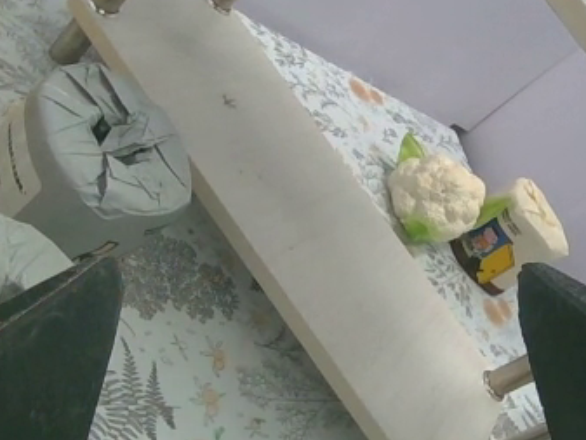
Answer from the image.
(1) Is the cauliflower at (435, 190) closest to the left or right edge of the photo?
Solution: right
(2) Which half of the photo, right or left, would you crop off to keep the cauliflower at (435, 190)?
Solution: left
